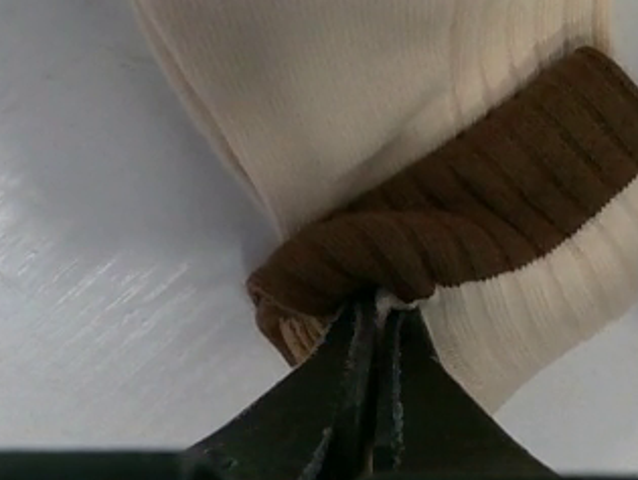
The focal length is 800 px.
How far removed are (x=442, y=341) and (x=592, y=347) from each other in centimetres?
8.9

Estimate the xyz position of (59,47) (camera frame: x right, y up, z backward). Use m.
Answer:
(-0.039, 0.029, -0.125)

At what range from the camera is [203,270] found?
15.7cm

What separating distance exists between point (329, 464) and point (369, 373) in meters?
0.032

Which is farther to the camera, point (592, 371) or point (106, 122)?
point (592, 371)

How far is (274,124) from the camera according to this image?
0.134 m

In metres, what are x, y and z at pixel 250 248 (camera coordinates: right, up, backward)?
(-0.013, -0.001, -0.158)

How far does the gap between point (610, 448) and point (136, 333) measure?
0.537ft

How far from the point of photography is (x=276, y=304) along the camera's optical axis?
14.8 centimetres

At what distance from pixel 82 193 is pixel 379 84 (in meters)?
0.054

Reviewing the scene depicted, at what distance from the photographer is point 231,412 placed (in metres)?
0.181

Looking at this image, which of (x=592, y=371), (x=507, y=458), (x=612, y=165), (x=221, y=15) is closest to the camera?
(x=507, y=458)

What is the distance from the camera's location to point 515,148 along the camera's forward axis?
0.142 m

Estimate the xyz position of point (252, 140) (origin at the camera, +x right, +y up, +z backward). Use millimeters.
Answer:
(-11, 17, -135)

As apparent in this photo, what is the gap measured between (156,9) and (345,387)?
6.1 cm

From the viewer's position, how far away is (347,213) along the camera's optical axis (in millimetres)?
144

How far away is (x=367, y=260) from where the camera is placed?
0.446 feet

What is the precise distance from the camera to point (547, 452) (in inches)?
9.31

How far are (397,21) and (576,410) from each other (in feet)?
0.481

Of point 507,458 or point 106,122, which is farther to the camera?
point 106,122

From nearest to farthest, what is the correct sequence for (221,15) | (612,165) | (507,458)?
(507,458), (221,15), (612,165)

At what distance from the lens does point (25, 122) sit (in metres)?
0.130
